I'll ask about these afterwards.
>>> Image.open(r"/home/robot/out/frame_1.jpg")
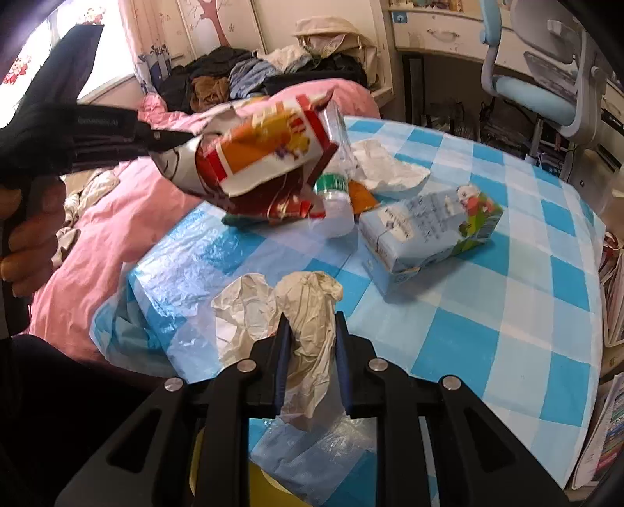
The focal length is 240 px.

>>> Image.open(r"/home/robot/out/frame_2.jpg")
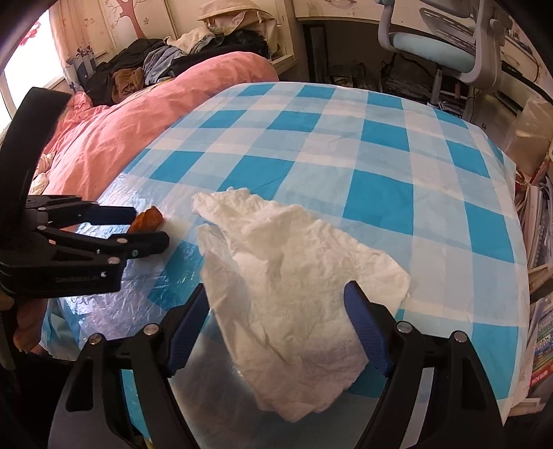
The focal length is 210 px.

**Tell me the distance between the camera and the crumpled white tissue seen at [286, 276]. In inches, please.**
4.5 in

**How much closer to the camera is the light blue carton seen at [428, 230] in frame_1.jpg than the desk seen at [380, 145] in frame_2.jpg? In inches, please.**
1.8 in

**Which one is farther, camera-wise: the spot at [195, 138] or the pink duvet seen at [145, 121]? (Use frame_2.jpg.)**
the pink duvet seen at [145, 121]

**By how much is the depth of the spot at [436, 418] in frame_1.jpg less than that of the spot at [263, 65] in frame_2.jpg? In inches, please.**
15.4 in

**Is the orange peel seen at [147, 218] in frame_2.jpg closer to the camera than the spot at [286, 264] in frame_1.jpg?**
yes

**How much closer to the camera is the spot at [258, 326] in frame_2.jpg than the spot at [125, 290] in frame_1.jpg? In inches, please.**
5.5 in

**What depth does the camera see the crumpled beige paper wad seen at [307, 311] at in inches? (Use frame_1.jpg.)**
4.7 in

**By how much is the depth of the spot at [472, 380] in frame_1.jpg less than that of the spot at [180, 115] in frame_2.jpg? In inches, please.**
8.1 in

